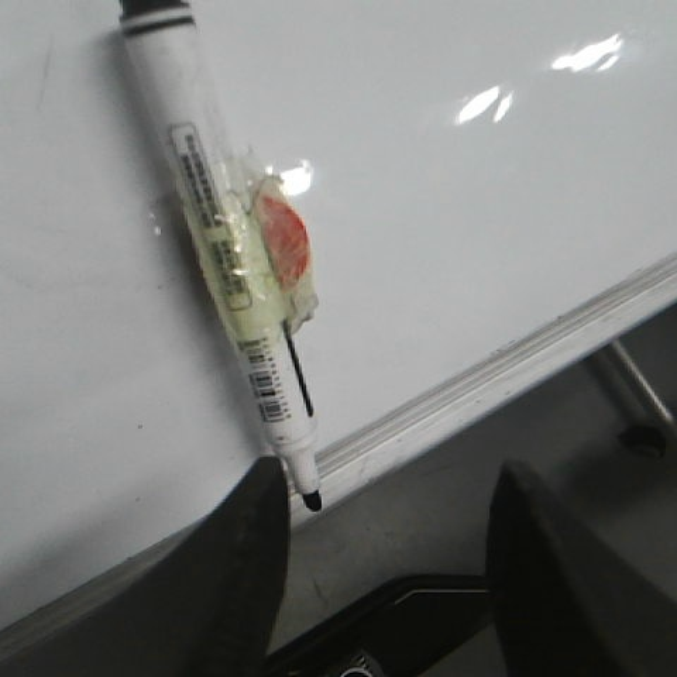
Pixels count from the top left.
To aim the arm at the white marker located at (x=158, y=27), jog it 5.1 cm to the left and 7.6 cm up.
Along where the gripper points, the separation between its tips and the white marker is 7.2 cm.
